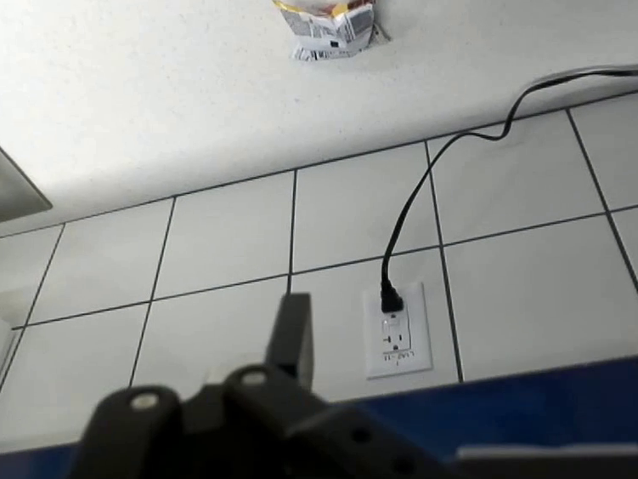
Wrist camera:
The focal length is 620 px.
Distance from pixel [497, 135] to pixel [94, 217]? [cm] Just the number. Answer: 65.4
Distance from pixel [502, 137] to pixel [372, 259]? [cm] Just the number. Answer: 26.5
Distance from pixel [132, 229] to pixel [578, 151]? [cm] Just the number. Answer: 67.0
Which is closer to where the photo was taken from, pixel [86, 208] or pixel [578, 151]? Answer: pixel [578, 151]
